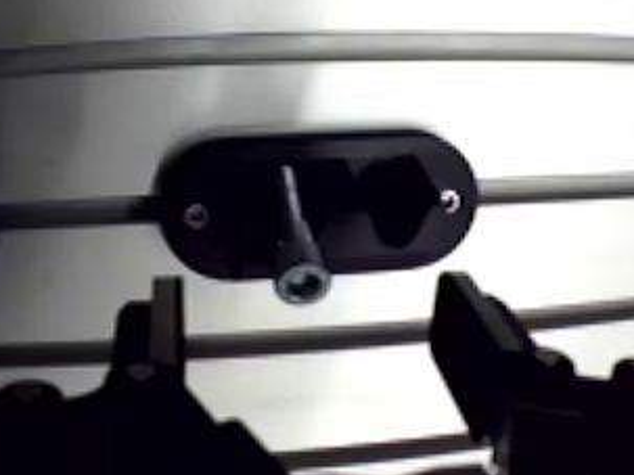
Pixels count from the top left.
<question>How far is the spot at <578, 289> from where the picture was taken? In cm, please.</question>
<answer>29.6cm</answer>
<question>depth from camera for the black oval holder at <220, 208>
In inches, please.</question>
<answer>9.7in</answer>
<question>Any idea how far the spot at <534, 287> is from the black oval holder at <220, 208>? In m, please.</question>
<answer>0.123m</answer>
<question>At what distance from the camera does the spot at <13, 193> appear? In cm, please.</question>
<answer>24.3cm</answer>
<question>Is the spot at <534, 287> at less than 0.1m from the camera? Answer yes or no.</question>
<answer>no</answer>
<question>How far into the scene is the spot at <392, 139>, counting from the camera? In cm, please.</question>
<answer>25.4cm</answer>
